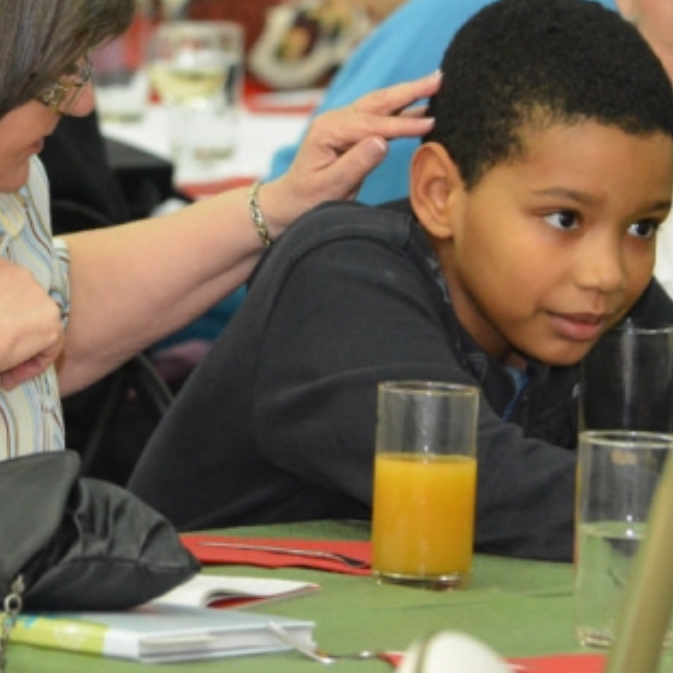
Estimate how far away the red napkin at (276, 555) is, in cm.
450.2
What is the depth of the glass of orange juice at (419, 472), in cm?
443.8
